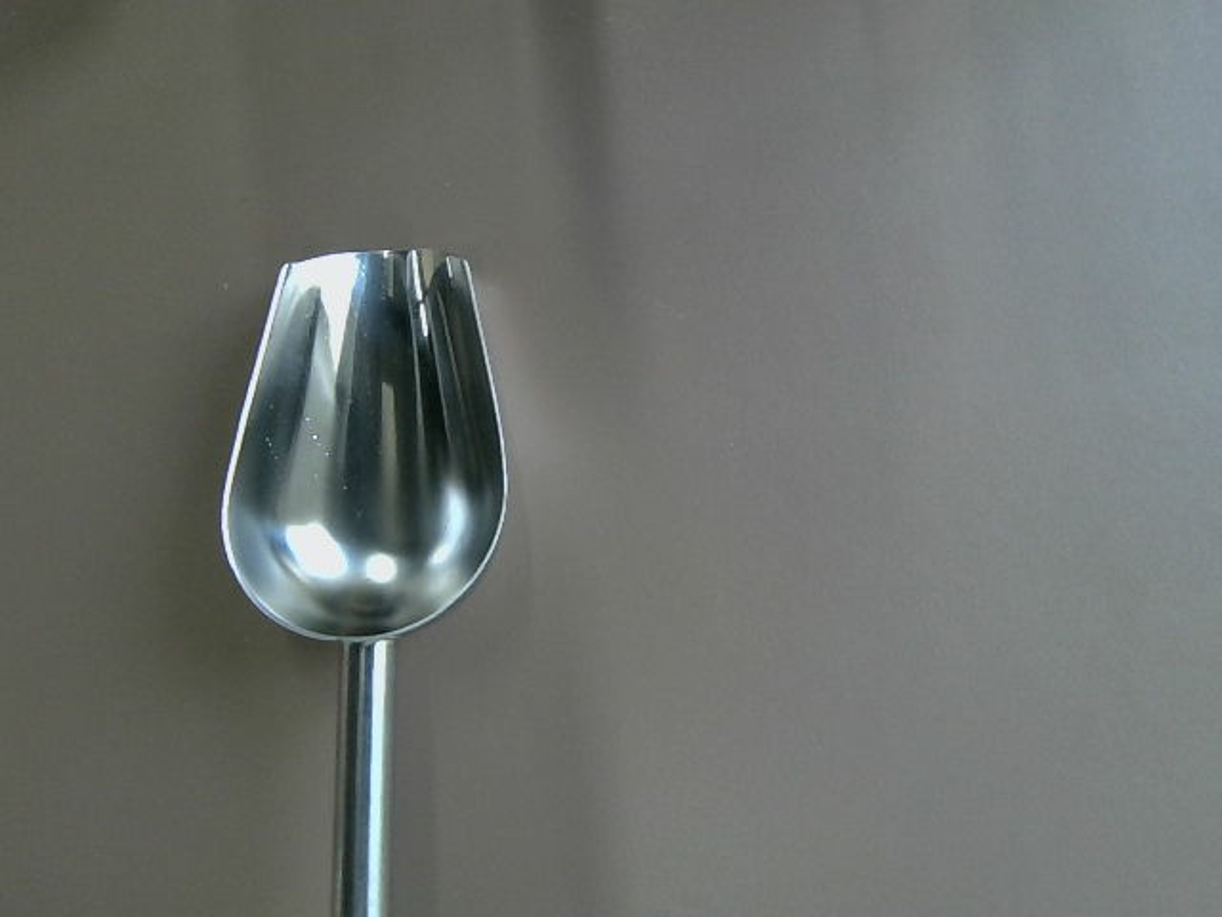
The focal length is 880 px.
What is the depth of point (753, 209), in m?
0.332
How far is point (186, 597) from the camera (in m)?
0.339
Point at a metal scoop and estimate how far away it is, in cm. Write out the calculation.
Location: (367, 469)
Opposite edges: (224, 546), (457, 600)
Size in the image = sqrt((457 - 224)**2 + (600 - 546)**2) = 239 px
Actual size ~ 8.3 cm
Depth = focal length * actual size / size in the image = 880 * 8.3 / 239 = 30.6 cm
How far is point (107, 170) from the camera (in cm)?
34.8
